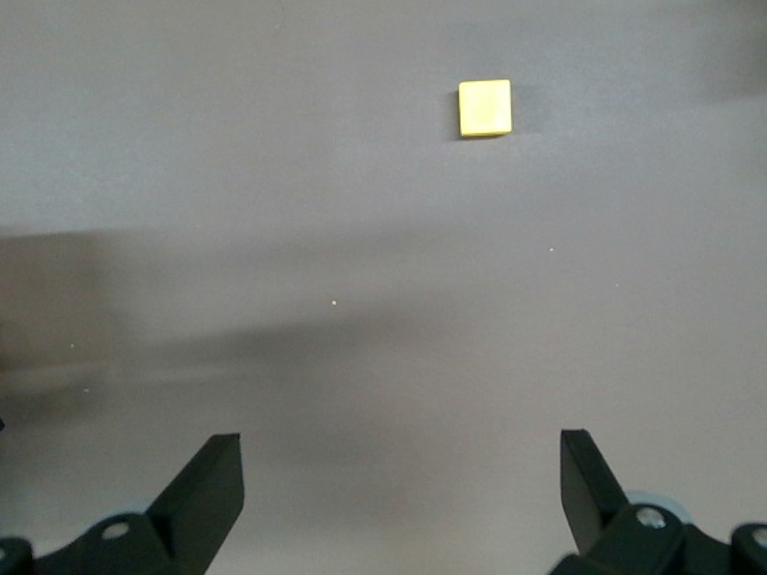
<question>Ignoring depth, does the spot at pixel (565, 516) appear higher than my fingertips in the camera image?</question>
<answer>no</answer>
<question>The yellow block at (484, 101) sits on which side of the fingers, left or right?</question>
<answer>right</answer>
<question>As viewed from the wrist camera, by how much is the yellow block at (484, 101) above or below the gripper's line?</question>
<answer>0.154 m up</answer>
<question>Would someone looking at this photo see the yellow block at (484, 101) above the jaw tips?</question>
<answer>yes</answer>
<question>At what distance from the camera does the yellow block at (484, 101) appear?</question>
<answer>approx. 0.514 m</answer>
